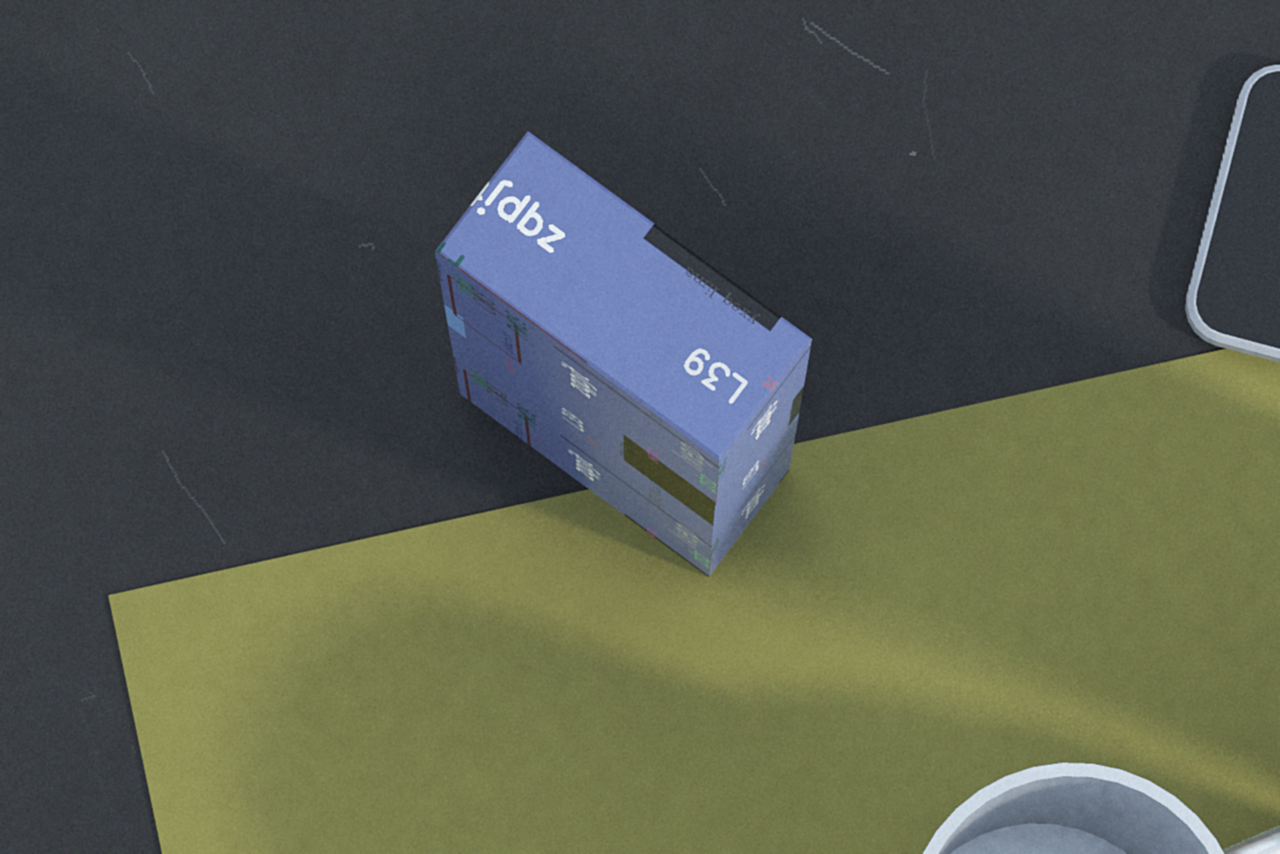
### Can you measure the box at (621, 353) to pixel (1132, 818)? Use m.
~0.19m

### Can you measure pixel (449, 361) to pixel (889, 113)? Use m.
~0.13m

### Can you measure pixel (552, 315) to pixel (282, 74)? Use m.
~0.22m

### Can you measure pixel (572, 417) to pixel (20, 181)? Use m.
~0.19m

